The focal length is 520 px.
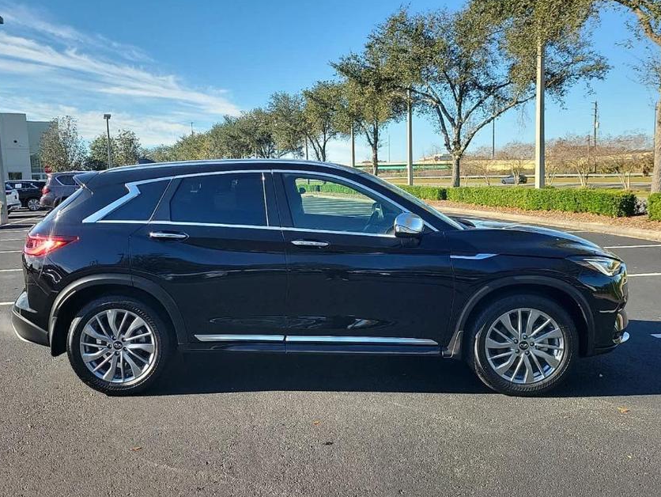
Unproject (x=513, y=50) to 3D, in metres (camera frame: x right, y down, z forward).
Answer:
(6.55, -7.10, 18.63)

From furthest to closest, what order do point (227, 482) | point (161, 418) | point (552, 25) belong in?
1. point (552, 25)
2. point (161, 418)
3. point (227, 482)

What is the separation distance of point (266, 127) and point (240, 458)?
50021 mm

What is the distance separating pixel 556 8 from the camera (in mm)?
15110

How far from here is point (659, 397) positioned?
3.90 meters

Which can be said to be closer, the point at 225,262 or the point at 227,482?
the point at 227,482

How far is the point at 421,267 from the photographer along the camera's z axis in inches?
149

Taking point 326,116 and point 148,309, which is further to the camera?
point 326,116

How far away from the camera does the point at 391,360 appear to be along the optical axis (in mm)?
4780

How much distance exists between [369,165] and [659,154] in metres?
47.8

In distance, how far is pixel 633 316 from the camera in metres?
5.99

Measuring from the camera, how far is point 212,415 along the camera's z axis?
3670mm

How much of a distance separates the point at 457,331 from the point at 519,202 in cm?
1833

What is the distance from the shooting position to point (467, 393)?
4.01 metres

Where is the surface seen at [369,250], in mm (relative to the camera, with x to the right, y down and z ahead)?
(284, 14, 3785)

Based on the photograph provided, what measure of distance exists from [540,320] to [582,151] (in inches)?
1342

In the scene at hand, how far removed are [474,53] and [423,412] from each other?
23.3 meters

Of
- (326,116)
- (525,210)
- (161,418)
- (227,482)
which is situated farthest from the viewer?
(326,116)

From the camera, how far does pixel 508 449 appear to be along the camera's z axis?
126 inches

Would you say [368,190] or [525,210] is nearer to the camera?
[368,190]

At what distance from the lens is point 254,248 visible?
12.5ft

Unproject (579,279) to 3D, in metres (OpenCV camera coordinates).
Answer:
(1.81, 0.23, 3.82)

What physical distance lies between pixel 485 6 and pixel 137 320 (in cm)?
1937
